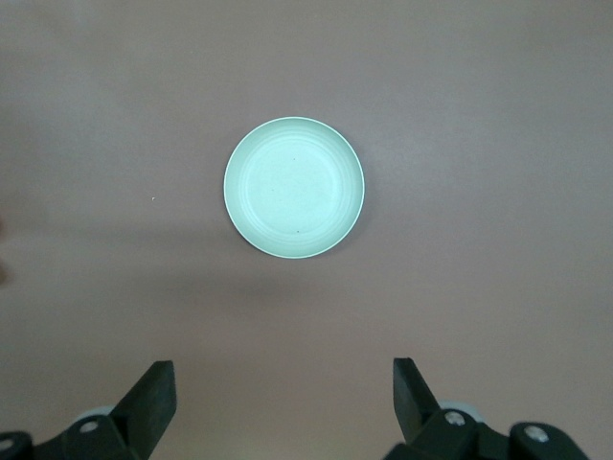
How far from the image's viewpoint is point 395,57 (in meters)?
0.59

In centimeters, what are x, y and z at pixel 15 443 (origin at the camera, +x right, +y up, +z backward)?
(-7.7, -5.5, -9.6)

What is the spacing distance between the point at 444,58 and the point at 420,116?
9.7 cm

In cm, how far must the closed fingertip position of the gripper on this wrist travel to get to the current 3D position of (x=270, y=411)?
57.0

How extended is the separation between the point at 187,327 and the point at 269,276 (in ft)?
0.57

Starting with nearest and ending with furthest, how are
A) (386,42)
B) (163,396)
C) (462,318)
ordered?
(163,396)
(386,42)
(462,318)

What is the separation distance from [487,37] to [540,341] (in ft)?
1.70

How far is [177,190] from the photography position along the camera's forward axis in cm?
62.2

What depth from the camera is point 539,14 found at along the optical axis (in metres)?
0.58

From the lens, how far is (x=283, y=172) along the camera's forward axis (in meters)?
0.61

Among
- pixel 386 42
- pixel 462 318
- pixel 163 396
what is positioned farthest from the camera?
pixel 462 318

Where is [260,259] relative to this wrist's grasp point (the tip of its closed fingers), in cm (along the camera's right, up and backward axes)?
(-7.2, 1.3, -46.9)

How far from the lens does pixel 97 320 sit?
65.2 centimetres

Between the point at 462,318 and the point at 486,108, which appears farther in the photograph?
the point at 462,318

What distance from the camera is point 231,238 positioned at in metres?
0.63

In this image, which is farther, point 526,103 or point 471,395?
point 471,395

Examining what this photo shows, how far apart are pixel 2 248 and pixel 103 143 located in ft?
0.86

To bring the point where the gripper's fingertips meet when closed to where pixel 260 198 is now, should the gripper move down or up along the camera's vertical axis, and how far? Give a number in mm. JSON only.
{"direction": "up", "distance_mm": 114}

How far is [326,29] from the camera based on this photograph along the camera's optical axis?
58.7 centimetres

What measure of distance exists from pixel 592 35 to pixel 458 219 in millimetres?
351

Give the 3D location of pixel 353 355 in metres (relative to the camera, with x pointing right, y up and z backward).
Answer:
(0.079, -0.217, -0.650)

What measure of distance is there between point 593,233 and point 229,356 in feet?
2.15

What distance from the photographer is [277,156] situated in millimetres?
607

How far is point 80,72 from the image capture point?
0.60 m

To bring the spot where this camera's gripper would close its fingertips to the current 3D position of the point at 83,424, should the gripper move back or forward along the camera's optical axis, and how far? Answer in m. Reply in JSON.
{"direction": "back", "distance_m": 0.060}

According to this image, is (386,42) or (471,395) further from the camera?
(471,395)

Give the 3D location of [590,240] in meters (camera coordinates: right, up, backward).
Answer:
(0.473, -0.014, -0.617)
